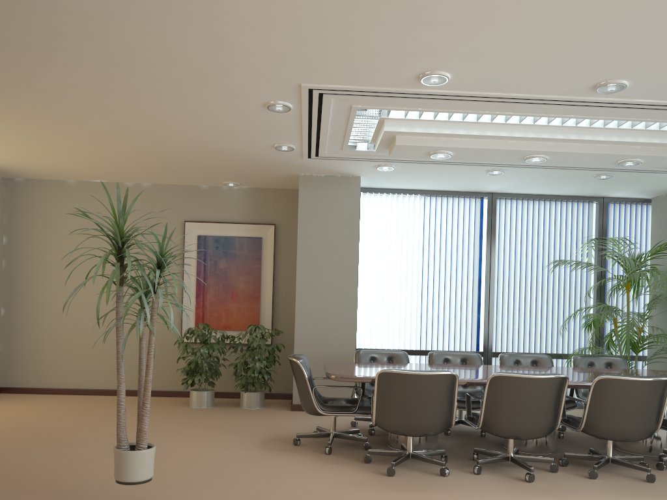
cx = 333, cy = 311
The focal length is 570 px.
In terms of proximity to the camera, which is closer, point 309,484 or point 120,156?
point 309,484

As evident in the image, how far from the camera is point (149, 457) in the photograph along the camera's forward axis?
3.57 metres

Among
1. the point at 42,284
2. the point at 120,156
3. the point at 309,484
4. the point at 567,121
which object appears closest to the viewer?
the point at 309,484

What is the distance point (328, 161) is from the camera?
6.69 meters

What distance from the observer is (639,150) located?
5.44 metres

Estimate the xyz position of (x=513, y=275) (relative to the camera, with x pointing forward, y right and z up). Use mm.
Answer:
(8282, 2597, 510)

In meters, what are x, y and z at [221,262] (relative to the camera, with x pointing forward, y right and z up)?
(8.21, -1.60, 0.69)

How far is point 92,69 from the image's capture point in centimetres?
427

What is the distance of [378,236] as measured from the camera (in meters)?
8.16

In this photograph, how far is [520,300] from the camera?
827 cm

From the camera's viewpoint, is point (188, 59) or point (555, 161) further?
point (555, 161)

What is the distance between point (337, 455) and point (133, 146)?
4.00 m

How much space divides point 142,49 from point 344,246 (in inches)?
153

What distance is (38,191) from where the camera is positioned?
8122 millimetres

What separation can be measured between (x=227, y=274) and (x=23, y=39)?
461cm

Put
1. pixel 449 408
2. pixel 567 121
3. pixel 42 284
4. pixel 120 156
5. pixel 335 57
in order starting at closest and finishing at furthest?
pixel 335 57
pixel 449 408
pixel 567 121
pixel 120 156
pixel 42 284

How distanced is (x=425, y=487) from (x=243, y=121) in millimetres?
3601

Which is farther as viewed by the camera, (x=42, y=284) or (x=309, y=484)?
(x=42, y=284)

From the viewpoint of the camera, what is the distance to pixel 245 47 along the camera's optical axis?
3836mm

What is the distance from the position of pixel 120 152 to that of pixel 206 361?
2.68 m

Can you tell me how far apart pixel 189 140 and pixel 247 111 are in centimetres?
122

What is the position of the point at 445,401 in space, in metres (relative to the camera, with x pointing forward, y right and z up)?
(4.52, 0.88, -0.71)

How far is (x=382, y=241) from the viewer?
8.19 meters
